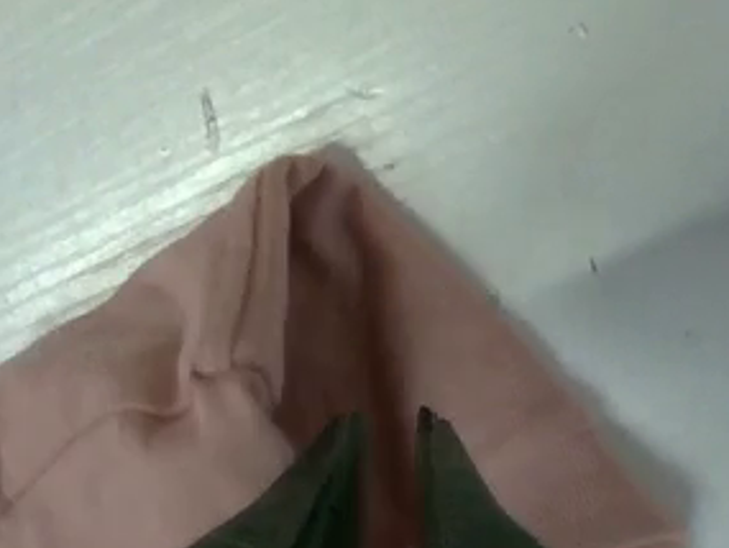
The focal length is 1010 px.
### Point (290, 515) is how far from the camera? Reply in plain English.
Measured from the camera, point (290, 515) is 10.2 centimeters away.

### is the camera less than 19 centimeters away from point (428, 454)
Yes

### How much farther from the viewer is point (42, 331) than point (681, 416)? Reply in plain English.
The camera's distance to point (42, 331) is greater than its distance to point (681, 416) by 3.3 centimeters.

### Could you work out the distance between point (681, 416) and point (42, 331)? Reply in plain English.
As the crow flies, point (681, 416) to point (42, 331) is 13.3 centimeters.

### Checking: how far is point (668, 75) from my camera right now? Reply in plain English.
The camera is separated from point (668, 75) by 17.3 centimeters.

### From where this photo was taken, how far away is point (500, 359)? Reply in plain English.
In this image, the depth of point (500, 359) is roughly 18.9 centimeters.

